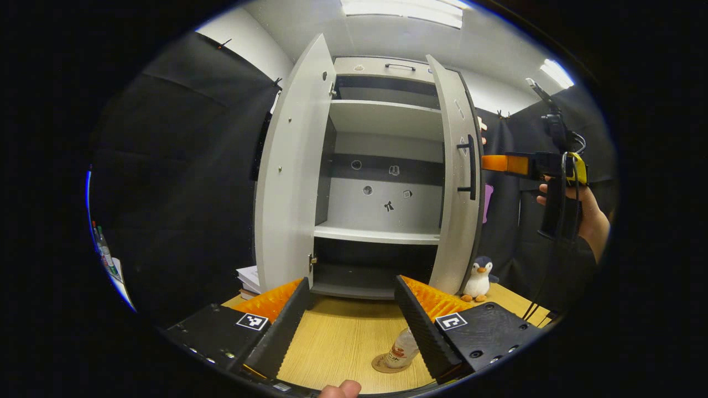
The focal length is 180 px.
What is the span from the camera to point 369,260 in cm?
71.2

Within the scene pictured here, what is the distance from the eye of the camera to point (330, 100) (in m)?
0.460

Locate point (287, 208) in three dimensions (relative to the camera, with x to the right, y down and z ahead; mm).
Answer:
(-108, 13, 276)

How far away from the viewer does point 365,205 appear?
71.5 centimetres

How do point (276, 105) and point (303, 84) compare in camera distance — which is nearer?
point (276, 105)

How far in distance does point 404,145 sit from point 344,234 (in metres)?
0.492

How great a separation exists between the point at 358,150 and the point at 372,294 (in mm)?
605

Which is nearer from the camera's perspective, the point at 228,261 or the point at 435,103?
the point at 435,103

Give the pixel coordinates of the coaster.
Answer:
(387, 365)

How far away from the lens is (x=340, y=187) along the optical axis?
2.348ft

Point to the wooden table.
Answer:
(337,342)

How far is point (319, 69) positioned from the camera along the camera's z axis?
300 millimetres

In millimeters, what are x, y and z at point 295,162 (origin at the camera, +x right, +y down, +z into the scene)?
(-101, -78, 290)

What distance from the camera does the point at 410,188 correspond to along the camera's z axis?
697 millimetres

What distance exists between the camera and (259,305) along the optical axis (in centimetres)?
8.4

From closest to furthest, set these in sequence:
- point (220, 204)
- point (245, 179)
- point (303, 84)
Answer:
point (303, 84)
point (220, 204)
point (245, 179)

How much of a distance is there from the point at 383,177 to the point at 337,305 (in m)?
0.588

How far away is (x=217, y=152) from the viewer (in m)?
0.593

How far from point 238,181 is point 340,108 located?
0.642 metres
